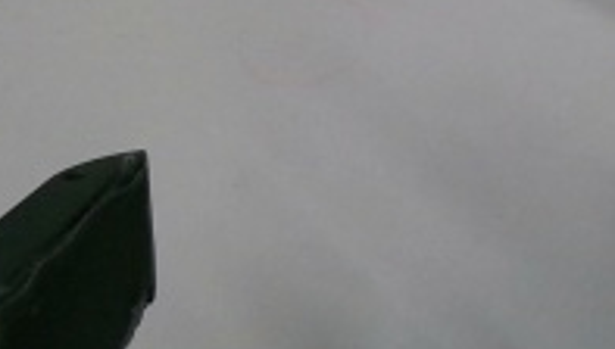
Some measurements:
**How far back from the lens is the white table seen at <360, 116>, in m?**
0.179 m

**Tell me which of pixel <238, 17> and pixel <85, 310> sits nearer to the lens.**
pixel <85, 310>

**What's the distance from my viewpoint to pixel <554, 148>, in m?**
0.161 m

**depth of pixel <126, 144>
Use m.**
0.190 m

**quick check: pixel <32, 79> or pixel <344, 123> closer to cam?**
pixel <344, 123>

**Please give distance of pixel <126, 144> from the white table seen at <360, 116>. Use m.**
0.065 m

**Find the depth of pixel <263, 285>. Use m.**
0.158 m

